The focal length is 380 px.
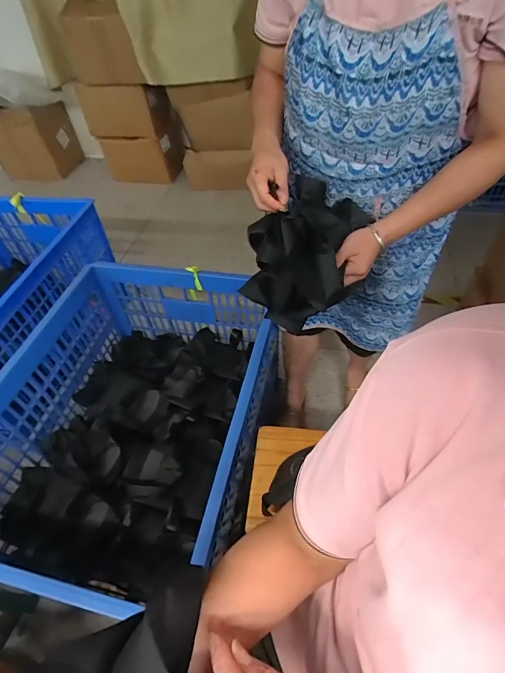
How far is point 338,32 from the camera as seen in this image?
524mm

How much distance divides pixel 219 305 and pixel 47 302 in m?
0.588

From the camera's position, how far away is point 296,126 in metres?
0.633

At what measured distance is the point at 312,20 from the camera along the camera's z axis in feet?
1.725

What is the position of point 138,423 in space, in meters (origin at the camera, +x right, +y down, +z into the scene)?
(-0.325, 0.248, 1.083)

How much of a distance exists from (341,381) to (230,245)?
82.6cm

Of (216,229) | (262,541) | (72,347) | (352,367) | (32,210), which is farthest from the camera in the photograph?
(216,229)

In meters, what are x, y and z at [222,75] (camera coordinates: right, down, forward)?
(-0.139, -1.229, 1.785)

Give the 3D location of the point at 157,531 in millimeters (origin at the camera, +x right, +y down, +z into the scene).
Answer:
(-211, 434, 843)

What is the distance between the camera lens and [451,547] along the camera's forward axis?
0.196m

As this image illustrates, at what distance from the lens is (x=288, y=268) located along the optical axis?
0.576 meters

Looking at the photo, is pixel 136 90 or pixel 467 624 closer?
pixel 467 624

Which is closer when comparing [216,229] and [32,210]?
[32,210]

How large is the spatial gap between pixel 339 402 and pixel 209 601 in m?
1.060

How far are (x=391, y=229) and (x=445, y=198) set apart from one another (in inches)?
3.51

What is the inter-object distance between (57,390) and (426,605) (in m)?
1.086

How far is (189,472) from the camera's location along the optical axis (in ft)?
3.038

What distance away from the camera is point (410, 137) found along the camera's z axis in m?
0.558

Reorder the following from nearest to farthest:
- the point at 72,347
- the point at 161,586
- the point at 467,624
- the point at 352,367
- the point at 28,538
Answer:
the point at 467,624
the point at 161,586
the point at 28,538
the point at 72,347
the point at 352,367

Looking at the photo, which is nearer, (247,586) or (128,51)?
(247,586)

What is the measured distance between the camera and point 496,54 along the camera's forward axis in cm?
47.1

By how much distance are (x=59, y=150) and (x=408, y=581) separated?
2.899 m

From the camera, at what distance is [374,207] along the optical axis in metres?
0.662
